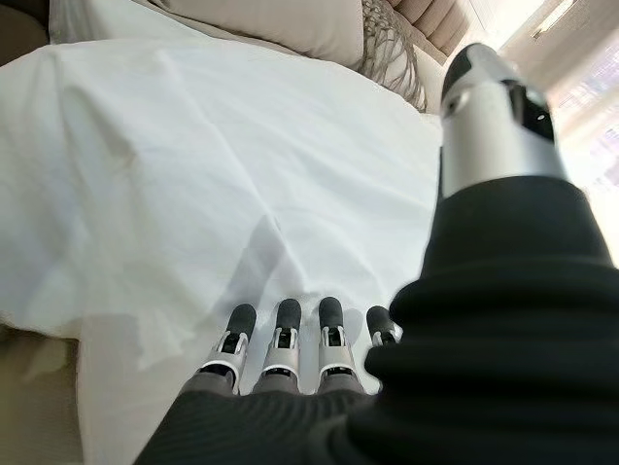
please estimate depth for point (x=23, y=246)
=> 16.8 centimeters.
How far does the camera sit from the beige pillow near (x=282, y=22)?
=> 61.7 centimeters.
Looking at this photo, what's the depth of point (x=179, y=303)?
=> 15.3 centimeters.
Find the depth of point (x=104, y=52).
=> 20.7 centimeters.
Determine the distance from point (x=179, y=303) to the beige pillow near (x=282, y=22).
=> 65.2 centimeters.
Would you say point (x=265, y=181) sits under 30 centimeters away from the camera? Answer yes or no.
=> Yes.
